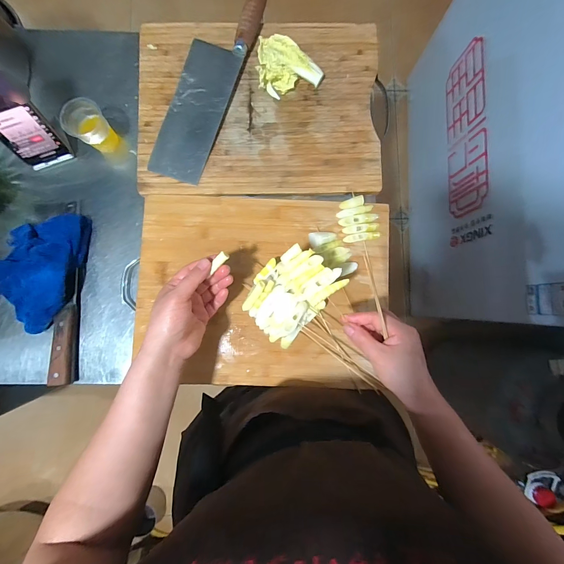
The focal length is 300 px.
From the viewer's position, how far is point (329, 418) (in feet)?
1.225

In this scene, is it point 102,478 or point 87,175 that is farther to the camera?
point 87,175

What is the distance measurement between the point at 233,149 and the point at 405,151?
1139mm

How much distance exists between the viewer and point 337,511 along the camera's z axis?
0.213 meters

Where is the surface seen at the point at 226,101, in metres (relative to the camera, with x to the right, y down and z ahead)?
(-0.092, -0.297, 0.495)

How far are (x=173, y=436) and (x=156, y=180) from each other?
1.527ft

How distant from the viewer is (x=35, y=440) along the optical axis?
1.291 metres

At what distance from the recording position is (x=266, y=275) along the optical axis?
1.482 feet

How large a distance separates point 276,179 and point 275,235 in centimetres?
9.4

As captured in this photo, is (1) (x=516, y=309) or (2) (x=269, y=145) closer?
(2) (x=269, y=145)

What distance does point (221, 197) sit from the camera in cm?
48.8

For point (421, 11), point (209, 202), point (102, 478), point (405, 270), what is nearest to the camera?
point (102, 478)

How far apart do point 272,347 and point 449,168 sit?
0.927m

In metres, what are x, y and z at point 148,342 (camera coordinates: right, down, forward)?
(-0.150, 0.069, 0.340)

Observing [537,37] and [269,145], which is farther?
[537,37]

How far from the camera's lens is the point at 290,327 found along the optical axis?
435mm

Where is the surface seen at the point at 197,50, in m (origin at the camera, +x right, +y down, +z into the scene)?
(-0.139, -0.384, 0.497)

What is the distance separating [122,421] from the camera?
1.035ft

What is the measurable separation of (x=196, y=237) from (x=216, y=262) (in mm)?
130

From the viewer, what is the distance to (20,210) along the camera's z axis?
52.1cm

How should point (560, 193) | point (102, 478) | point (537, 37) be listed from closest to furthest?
1. point (102, 478)
2. point (560, 193)
3. point (537, 37)

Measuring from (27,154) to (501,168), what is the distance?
1009mm

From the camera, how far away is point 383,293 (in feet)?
1.555
